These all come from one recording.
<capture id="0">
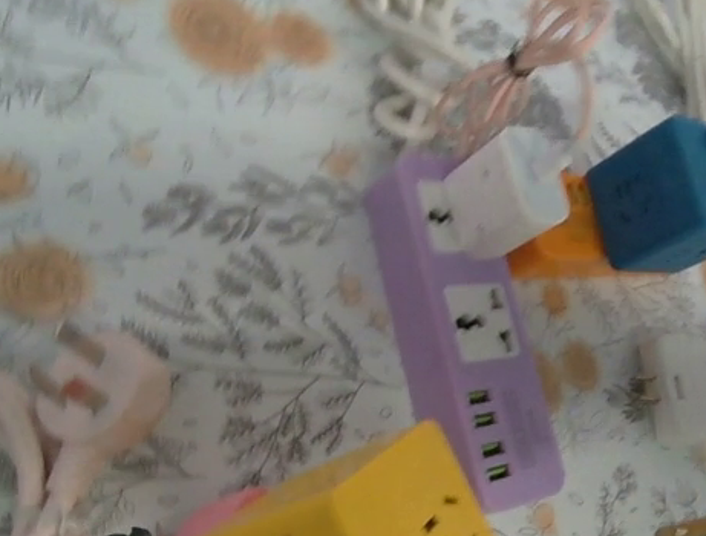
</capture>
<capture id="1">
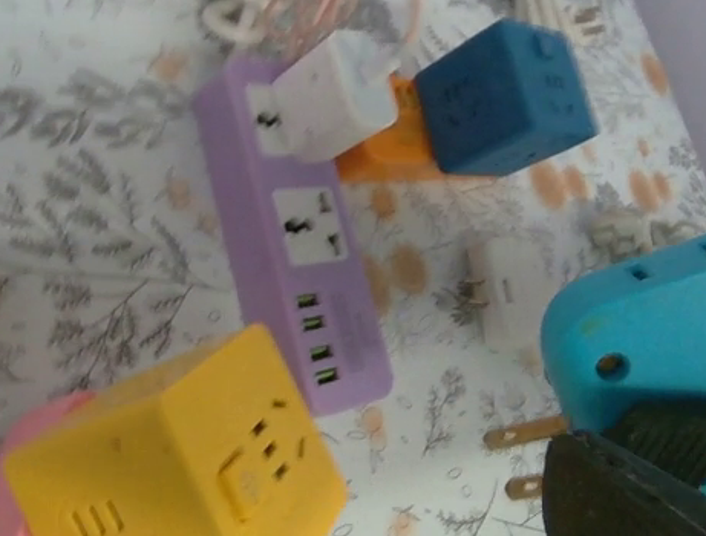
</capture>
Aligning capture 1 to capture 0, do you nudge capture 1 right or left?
Right

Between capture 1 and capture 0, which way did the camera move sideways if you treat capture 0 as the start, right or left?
Right

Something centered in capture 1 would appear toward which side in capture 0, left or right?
Right

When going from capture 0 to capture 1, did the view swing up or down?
Down

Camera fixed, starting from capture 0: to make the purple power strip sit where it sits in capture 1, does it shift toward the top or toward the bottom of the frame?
Toward the top

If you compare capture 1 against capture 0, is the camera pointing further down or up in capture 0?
Up

